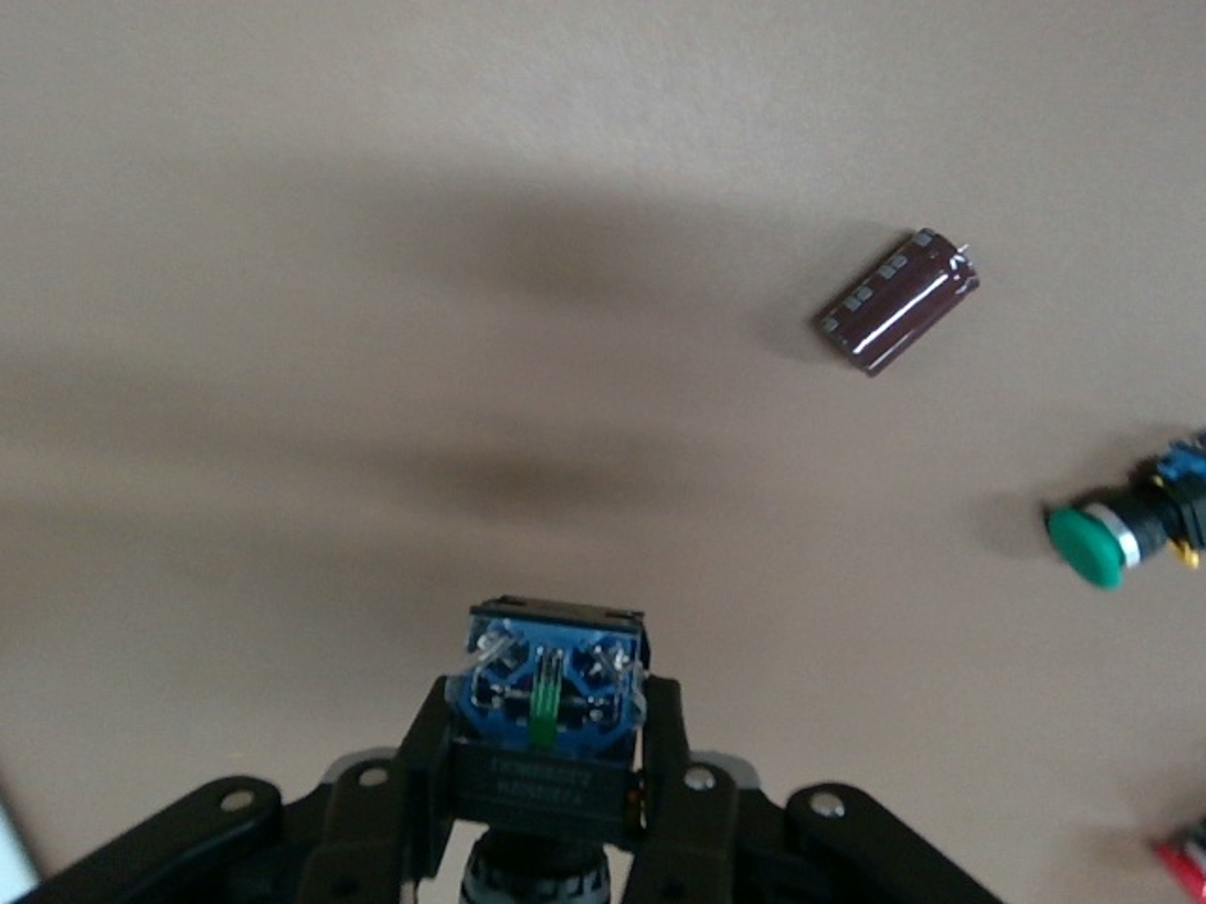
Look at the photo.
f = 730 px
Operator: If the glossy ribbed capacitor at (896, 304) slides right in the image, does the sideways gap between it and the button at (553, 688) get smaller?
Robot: no
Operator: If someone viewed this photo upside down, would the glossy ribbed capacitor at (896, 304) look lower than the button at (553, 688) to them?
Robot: yes
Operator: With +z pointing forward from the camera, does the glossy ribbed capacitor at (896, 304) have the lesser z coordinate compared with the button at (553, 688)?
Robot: no
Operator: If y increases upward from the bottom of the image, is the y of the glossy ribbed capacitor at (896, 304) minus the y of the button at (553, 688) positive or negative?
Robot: positive
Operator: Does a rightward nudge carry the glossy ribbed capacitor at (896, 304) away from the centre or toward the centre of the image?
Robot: away from the centre
